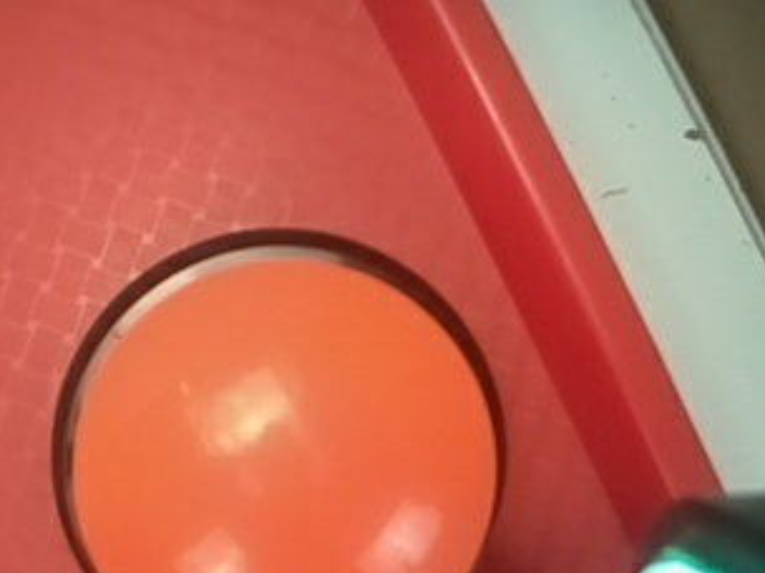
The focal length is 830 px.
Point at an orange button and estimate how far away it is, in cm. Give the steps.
Pixel: (280, 468)
Edge pixels: (56, 457), (504, 457)
Size in pixels = 504 - 56 = 448 px
Physical size ~ 7.6 cm
Depth = focal length * physical size / size in pixels = 830 * 7.6 / 448 = 14.1 cm
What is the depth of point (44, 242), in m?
0.17
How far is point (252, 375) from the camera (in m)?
0.14
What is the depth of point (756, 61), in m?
0.17
